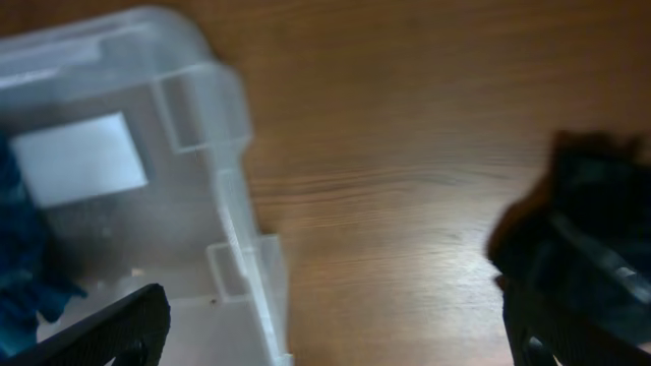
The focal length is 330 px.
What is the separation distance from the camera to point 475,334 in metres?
0.378

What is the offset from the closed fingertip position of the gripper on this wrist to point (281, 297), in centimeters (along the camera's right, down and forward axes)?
(-4.6, 9.4, 27.2)

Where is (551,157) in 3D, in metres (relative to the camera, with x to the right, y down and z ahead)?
(0.222, -0.024, 0.317)

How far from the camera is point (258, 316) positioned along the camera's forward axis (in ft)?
1.230

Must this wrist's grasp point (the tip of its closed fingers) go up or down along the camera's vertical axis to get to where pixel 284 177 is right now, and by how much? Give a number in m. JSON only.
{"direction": "up", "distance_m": 0.039}

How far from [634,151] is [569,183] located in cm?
7.6

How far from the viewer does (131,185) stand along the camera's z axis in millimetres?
332

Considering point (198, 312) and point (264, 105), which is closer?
point (264, 105)

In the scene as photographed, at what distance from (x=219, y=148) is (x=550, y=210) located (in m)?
0.330

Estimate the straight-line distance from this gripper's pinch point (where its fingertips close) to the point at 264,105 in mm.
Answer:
244

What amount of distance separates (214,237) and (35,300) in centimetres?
16.6

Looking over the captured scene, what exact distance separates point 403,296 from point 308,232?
0.129 m

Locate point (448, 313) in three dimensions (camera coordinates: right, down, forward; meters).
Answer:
(0.141, 0.148, 0.370)

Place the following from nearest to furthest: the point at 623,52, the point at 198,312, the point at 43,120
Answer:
the point at 623,52, the point at 43,120, the point at 198,312

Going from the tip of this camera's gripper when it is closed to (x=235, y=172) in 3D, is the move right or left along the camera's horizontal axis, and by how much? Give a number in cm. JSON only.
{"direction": "left", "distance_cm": 8.6}

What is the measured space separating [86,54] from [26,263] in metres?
0.201

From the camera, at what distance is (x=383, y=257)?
0.351m

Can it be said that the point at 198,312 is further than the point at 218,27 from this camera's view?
Yes

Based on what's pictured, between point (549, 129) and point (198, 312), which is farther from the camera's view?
point (198, 312)

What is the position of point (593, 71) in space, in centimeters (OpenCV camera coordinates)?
(24.4, -9.9, 29.4)

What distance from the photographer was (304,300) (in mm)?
368

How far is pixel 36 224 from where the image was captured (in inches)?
12.86

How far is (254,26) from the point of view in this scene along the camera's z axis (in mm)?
289

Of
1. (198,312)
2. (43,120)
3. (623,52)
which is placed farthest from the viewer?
(198,312)

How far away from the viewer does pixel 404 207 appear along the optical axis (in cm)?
33.4

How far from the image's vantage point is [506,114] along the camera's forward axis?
306mm

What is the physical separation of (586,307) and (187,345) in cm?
41.0
